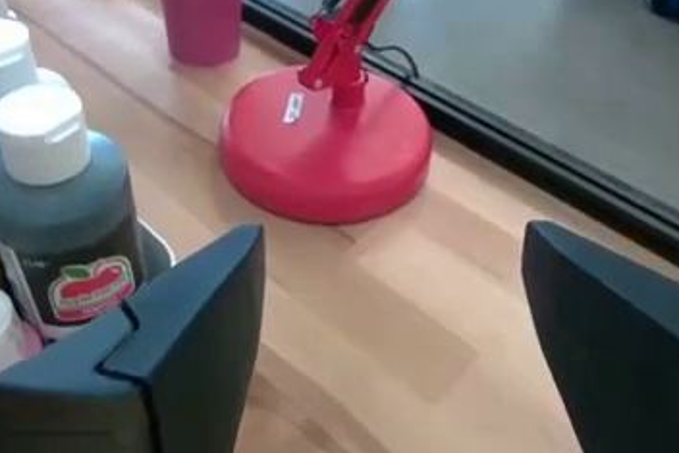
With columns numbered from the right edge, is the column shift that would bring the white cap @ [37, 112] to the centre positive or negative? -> Negative
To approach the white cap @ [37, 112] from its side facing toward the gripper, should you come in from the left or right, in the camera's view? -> Right
